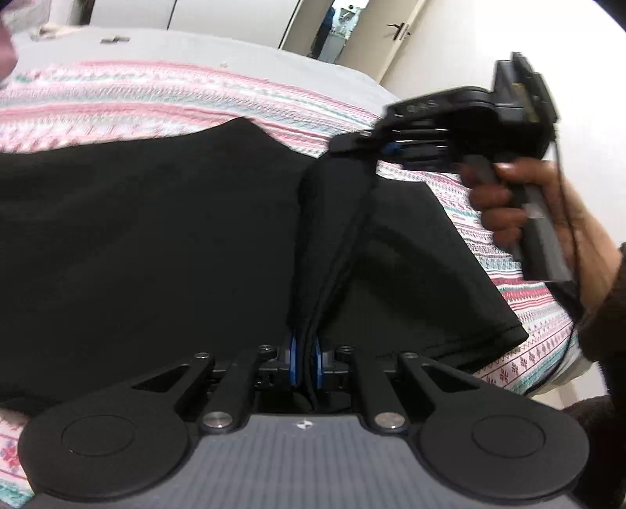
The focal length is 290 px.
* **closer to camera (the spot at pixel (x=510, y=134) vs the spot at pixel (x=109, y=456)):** the spot at pixel (x=109, y=456)
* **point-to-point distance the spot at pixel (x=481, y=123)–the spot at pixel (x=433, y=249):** 172 millimeters
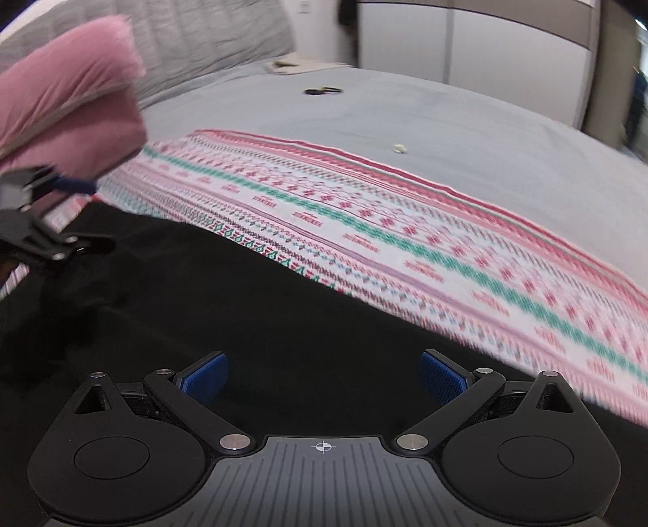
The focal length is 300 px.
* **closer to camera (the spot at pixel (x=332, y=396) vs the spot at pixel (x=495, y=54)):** the spot at pixel (x=332, y=396)
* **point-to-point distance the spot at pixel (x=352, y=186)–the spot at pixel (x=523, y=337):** 275 millimeters
